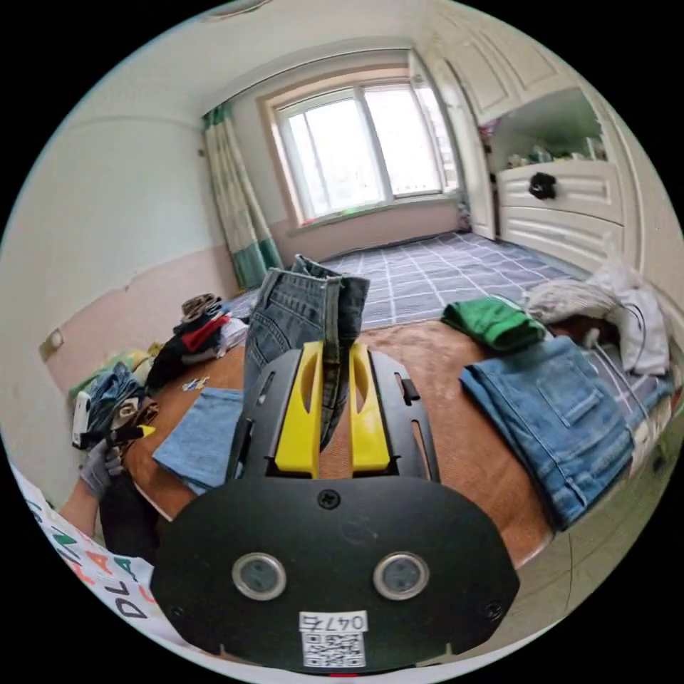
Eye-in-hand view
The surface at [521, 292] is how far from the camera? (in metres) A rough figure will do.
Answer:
~0.76 metres
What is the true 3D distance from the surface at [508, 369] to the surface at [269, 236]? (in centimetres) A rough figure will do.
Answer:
~269 centimetres
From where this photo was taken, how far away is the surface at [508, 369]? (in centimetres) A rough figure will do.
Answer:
~42 centimetres
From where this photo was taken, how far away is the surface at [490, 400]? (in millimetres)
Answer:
~386 millimetres
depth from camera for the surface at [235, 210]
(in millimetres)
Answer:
~1952 millimetres
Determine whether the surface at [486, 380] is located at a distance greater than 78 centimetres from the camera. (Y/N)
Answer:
N
